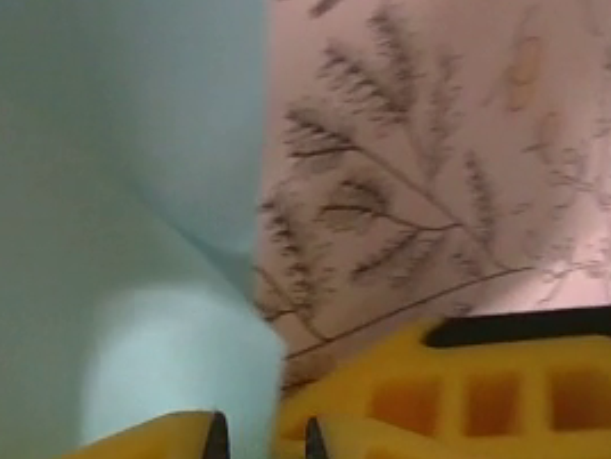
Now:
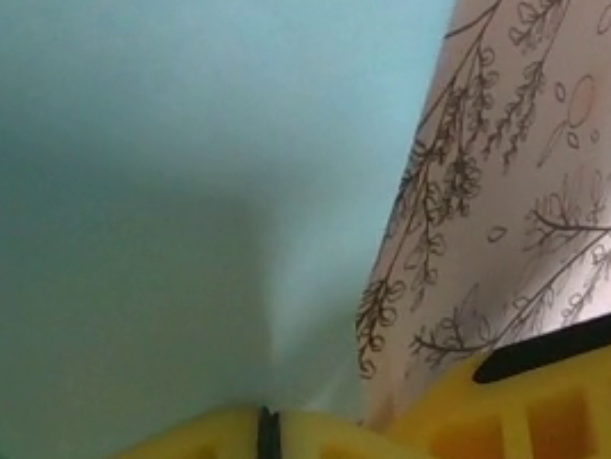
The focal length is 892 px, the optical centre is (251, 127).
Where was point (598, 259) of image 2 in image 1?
out of view
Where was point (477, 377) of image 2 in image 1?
on the gripper
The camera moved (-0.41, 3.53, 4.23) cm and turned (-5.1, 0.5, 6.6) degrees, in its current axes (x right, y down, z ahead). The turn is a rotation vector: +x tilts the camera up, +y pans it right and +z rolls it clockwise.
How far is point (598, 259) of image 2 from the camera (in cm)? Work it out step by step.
Same point in image 1: out of view, so can't triangulate
Depth ~ 17.2 cm
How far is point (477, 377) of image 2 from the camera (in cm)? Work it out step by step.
Same point in image 1: it moves with the camera, so can't triangulate
Depth ~ 11.9 cm
